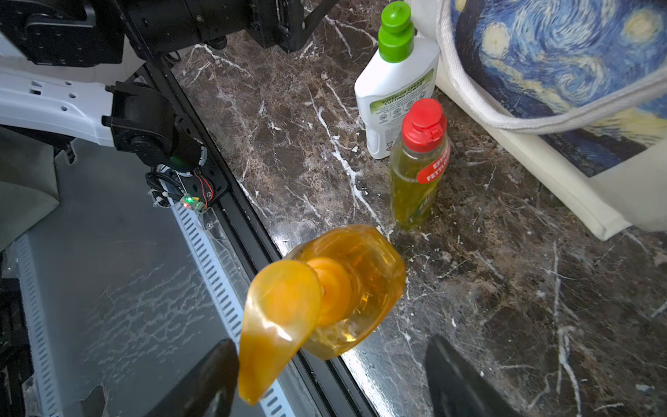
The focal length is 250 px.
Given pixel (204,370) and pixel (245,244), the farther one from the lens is pixel (245,244).
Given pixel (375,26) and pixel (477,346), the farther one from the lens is pixel (375,26).
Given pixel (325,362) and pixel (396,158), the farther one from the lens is pixel (325,362).
